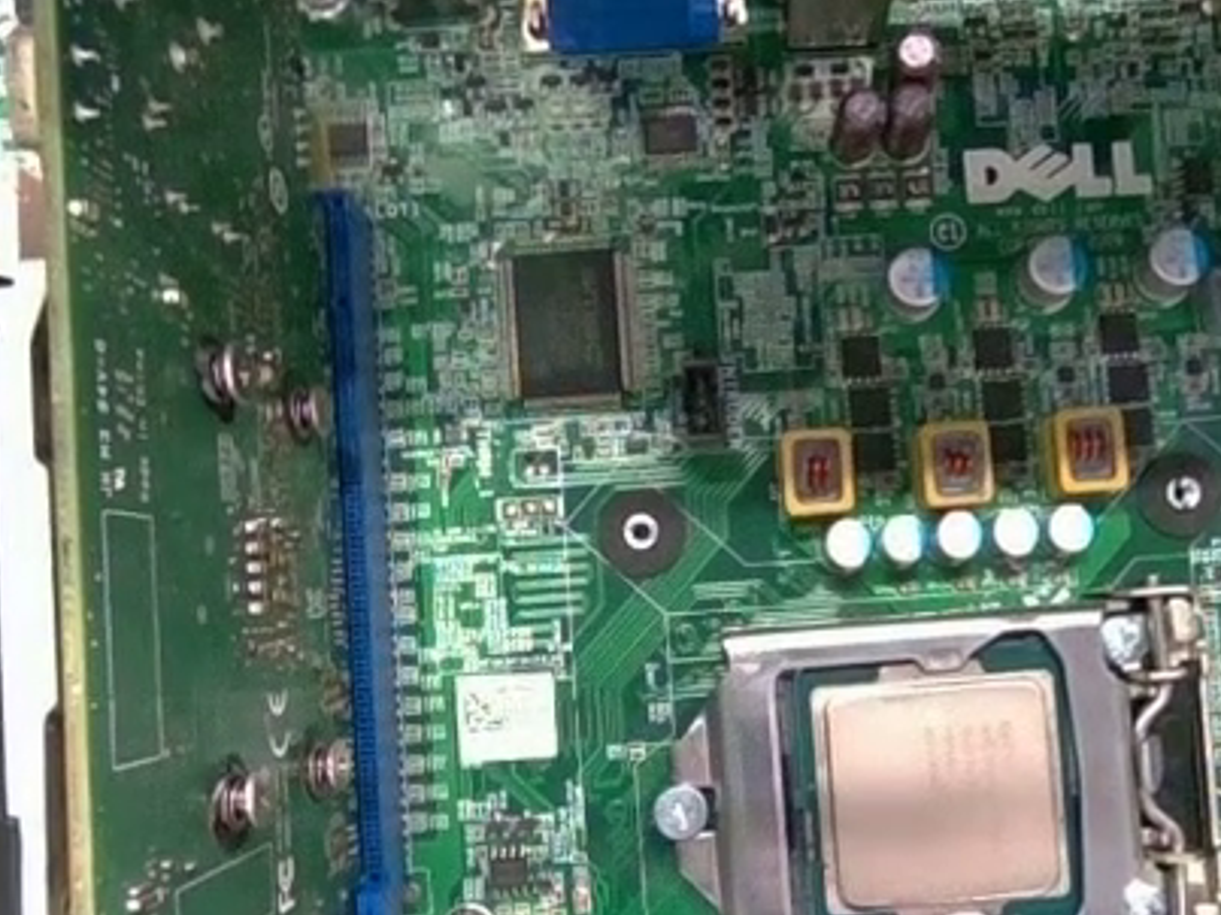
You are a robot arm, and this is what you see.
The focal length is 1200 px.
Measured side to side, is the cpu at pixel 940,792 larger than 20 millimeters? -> Yes
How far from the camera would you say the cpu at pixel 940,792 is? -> 0.157 meters
